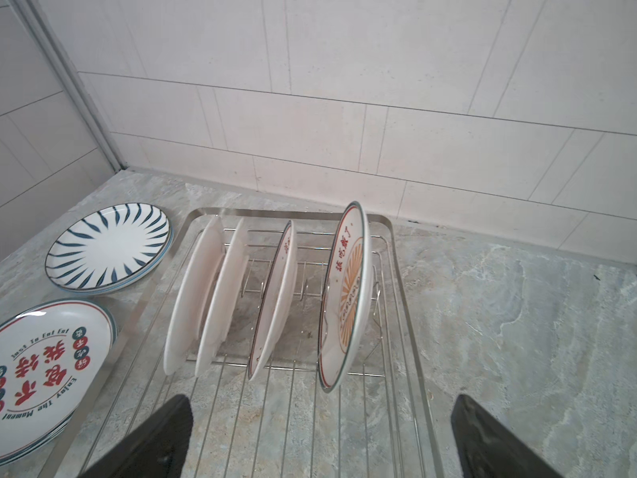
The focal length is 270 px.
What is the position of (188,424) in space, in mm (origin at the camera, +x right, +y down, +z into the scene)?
(-44, 59, 86)

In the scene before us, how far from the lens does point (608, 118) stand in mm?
396

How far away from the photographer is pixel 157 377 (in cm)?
35.3

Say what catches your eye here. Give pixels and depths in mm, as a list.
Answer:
- red-lettered plate (29,372): 349 mm

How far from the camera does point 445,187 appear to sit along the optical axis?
1.730 feet

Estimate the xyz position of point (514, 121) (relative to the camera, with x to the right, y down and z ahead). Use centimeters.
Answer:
(30.1, -16.7, 43.0)

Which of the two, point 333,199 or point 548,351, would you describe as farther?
point 333,199

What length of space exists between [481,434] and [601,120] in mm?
524

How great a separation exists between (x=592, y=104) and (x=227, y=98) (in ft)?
1.914

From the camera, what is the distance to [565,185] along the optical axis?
1.528 feet

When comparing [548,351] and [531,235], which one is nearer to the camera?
[548,351]

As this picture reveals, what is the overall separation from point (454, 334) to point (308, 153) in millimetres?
410

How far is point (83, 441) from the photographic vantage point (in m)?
0.303

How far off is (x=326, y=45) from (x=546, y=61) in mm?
303

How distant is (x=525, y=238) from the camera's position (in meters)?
0.543

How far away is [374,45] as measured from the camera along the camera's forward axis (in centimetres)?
42.1

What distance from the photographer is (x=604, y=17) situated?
34.1cm

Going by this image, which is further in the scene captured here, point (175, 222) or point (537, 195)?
point (175, 222)
